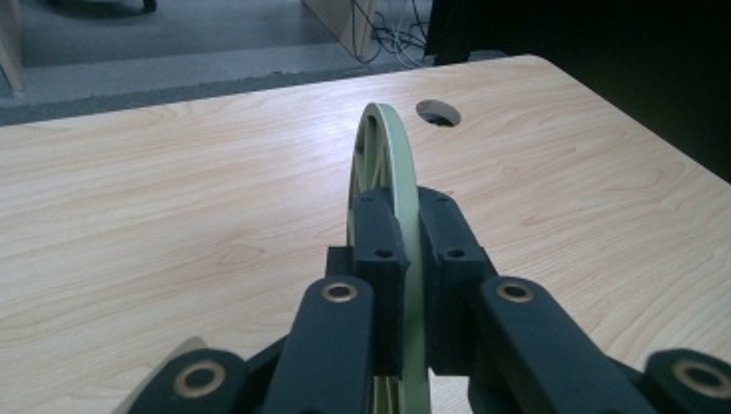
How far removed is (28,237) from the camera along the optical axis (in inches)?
10.46

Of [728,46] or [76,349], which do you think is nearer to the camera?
[76,349]

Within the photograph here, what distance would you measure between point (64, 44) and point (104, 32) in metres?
0.144

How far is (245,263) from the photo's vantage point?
0.283 meters

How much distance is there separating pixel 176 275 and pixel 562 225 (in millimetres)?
305

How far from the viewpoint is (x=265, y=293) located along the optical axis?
0.272 m

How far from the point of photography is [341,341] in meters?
0.061

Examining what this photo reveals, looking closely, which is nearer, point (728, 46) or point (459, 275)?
point (459, 275)

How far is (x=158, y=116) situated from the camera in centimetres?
36.7

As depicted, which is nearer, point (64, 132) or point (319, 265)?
point (319, 265)

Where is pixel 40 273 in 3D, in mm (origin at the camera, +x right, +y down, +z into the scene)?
(-194, 40, 251)

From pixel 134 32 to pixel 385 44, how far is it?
968 mm

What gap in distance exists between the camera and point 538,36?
50.44 inches

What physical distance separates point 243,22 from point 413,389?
6.204ft

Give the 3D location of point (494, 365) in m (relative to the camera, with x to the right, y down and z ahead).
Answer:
(0.021, 0.026, 0.070)

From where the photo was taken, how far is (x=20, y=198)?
0.935ft

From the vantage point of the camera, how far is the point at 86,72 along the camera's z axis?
1.299 metres

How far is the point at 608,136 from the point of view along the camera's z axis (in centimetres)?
49.2

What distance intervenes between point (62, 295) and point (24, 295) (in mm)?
20

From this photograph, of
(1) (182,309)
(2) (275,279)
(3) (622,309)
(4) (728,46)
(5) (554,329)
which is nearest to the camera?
(5) (554,329)

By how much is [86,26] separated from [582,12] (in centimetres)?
160.1

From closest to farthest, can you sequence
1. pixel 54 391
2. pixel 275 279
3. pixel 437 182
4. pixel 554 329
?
1. pixel 554 329
2. pixel 54 391
3. pixel 275 279
4. pixel 437 182

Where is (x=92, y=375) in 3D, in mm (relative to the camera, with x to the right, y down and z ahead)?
(-142, 88, 220)
